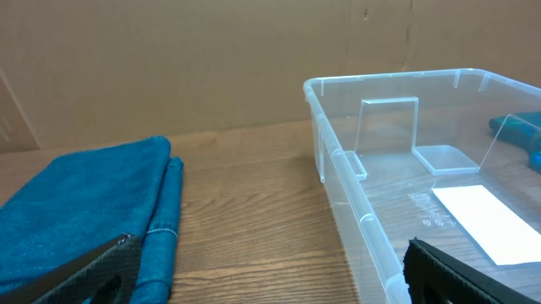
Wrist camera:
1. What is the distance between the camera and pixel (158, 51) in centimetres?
53.2 centimetres
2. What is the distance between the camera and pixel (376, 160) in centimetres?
45.1 centimetres
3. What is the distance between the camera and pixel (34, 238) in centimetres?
27.9 centimetres
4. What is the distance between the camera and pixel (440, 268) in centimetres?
7.5 centimetres
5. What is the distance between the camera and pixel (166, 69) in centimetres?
54.9 centimetres
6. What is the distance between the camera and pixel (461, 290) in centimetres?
6.7 centimetres
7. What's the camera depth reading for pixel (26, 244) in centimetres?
27.2 centimetres
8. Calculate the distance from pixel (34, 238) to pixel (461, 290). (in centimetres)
36.5 centimetres
